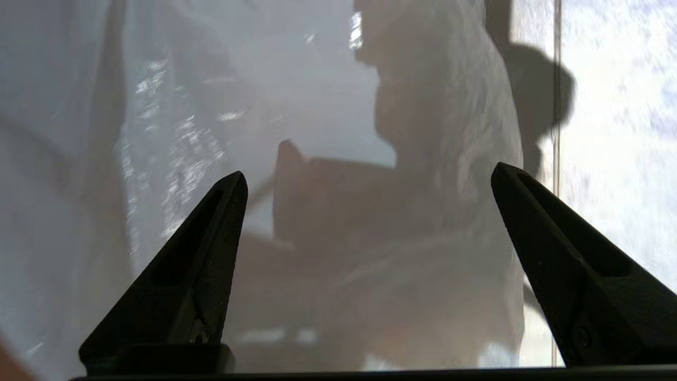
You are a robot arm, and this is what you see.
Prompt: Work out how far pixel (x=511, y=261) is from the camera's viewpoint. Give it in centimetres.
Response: 23.2 centimetres.

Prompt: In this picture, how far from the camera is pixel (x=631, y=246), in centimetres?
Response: 19.9 centimetres.

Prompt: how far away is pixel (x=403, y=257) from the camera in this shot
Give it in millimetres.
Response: 253 millimetres.

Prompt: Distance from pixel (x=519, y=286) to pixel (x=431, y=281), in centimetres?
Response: 5.8 centimetres.

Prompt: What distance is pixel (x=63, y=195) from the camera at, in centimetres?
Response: 26.3 centimetres.

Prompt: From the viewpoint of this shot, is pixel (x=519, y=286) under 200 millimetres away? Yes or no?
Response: No.

